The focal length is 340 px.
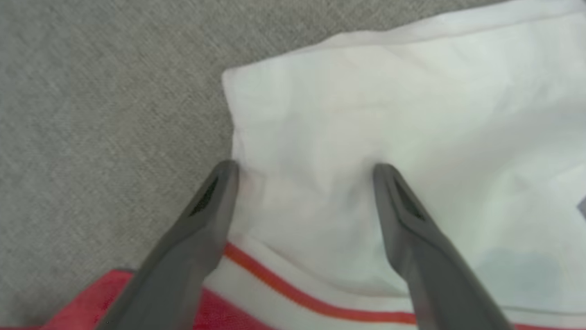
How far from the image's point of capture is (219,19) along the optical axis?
0.338 ft

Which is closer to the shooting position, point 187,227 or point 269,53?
point 187,227

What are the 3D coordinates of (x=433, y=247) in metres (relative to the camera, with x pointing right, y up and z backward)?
(0.031, -0.018, -0.078)

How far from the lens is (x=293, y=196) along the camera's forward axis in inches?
4.33

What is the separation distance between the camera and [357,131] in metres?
0.10

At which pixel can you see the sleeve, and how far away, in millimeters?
[437, 119], 102 millimeters

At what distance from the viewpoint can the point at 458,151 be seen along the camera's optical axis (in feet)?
0.34

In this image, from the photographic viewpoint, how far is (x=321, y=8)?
0.333 feet

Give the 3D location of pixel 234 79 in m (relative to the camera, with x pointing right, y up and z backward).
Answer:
(-0.019, 0.027, -0.105)

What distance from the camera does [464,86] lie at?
3.88 inches

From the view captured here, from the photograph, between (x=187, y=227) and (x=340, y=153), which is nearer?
(x=187, y=227)

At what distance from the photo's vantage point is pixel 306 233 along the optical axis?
11.2cm

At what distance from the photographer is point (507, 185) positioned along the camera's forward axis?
0.10 m

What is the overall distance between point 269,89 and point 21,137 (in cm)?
9.1

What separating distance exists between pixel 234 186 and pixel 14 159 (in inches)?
3.29

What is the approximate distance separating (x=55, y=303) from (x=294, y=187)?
10.6 cm

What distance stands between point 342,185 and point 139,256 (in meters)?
0.08
